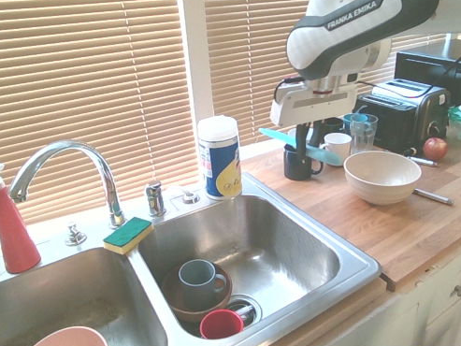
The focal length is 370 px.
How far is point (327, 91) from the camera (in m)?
0.748
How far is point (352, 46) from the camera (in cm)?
51.8
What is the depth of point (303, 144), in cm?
83.5
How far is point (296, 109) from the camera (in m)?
0.751
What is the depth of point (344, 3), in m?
0.644
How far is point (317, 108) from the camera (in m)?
0.775
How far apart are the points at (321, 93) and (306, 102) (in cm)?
3.8
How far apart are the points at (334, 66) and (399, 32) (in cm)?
13.6
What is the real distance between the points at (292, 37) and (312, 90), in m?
0.167
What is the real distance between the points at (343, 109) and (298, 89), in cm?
14.3
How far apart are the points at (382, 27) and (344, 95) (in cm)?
33.0
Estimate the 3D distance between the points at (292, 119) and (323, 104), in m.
0.077
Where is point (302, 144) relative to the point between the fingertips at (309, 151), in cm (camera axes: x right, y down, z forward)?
-1.7, -1.5, -1.2
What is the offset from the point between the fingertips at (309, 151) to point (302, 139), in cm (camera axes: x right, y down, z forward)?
-1.8, -2.5, -2.0
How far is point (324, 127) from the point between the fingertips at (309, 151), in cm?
6.6
